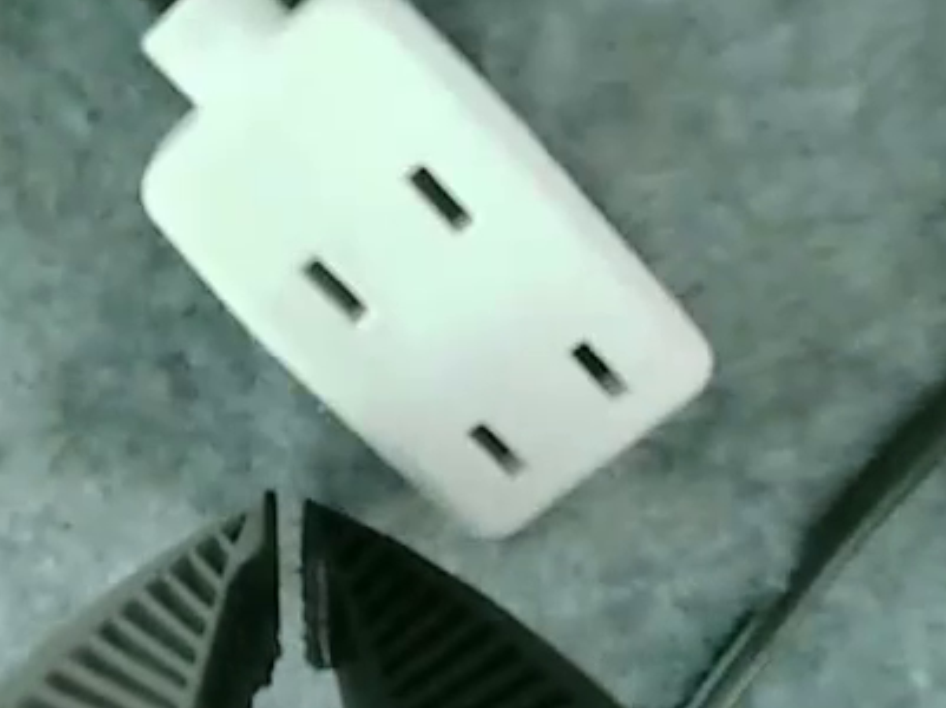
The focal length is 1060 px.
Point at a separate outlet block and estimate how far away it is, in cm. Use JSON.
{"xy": [355, 192], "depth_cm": 9.0}
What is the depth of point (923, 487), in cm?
12.7
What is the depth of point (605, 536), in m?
0.127
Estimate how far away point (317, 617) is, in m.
0.111
